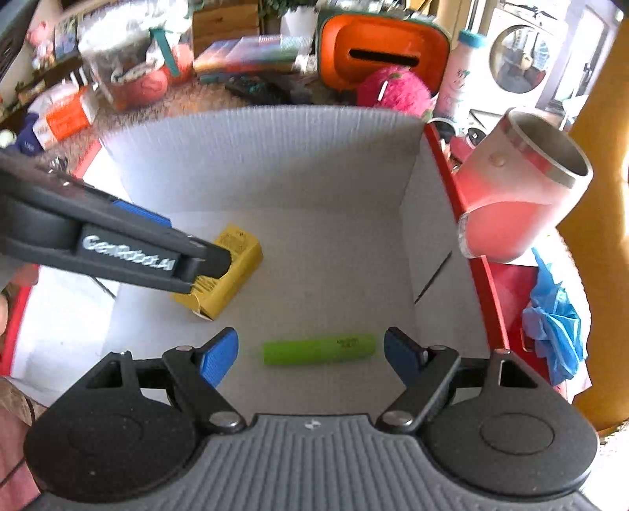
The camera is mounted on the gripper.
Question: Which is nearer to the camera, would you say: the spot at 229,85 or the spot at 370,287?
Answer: The spot at 370,287.

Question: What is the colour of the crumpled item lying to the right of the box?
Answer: Blue.

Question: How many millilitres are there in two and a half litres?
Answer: There are 2,500 millilitres in two and a half litres.

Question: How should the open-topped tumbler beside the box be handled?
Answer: Keep it upright and grip gently.

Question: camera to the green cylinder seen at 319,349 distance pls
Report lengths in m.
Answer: 0.201 metres.

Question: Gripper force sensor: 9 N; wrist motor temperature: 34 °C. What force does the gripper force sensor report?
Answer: The gripper force sensor reports 9 N.

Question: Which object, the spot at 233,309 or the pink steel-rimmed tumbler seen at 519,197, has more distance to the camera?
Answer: The spot at 233,309.

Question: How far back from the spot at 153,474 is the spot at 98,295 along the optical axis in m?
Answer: 0.168 metres.

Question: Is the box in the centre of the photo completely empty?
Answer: No, the box is not completely empty.

